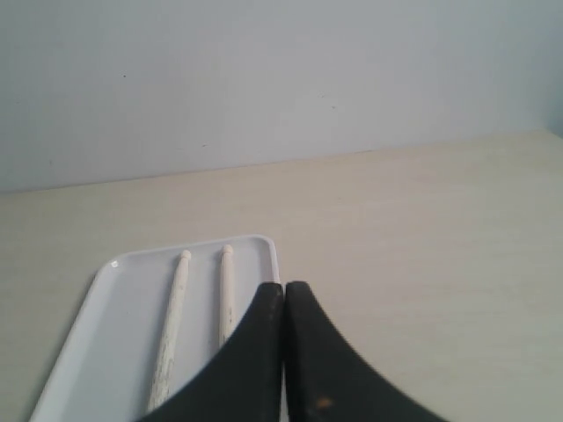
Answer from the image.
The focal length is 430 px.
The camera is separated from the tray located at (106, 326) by 40.4 cm.
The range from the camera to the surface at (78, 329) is 39.6 cm.
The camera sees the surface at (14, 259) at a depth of 52.9 cm.
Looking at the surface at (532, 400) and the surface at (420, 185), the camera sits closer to the surface at (532, 400).
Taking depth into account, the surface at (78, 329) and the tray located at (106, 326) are 2.4 cm apart.
